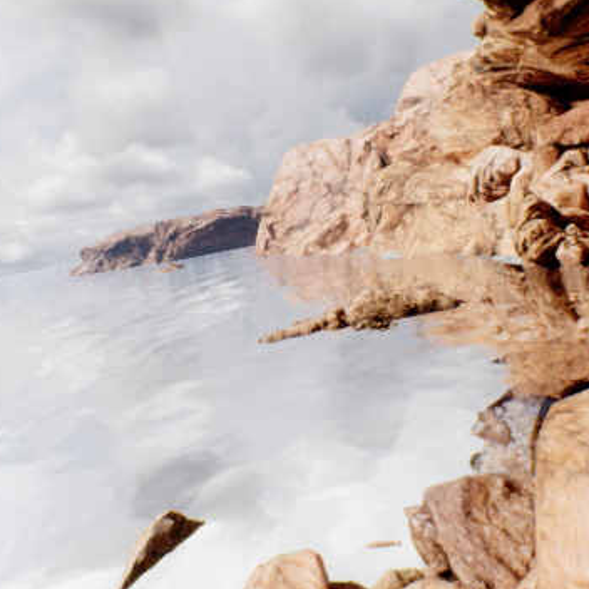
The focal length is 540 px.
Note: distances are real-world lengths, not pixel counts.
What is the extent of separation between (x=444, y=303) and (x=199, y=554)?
32.4m

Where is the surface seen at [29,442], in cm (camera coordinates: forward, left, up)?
(3260, 1601, -866)

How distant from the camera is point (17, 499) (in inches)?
1002

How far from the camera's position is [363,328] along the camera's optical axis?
44444 millimetres

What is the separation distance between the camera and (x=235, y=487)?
75.9ft

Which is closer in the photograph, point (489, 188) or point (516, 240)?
point (516, 240)

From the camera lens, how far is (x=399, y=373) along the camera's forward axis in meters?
32.9

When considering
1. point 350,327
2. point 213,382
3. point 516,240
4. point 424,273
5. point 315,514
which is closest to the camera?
point 315,514

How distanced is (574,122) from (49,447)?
62.1 m

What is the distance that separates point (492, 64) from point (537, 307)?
43.8 m

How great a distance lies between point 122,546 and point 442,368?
64.5ft

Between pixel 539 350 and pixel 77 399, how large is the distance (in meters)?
31.1

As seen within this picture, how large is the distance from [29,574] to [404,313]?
109ft

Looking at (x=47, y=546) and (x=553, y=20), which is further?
(x=553, y=20)

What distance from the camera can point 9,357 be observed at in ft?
203

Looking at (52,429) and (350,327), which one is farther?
(350,327)

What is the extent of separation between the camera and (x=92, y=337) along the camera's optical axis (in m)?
64.9

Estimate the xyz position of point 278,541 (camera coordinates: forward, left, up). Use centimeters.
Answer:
(1912, 63, -798)

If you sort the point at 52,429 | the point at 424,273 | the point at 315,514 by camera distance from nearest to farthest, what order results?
the point at 315,514
the point at 52,429
the point at 424,273

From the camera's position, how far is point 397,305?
46.0 meters

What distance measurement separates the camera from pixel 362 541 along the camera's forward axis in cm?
1841

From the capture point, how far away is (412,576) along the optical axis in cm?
1638

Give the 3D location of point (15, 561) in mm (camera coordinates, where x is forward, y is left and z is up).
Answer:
(20530, 10304, -9604)
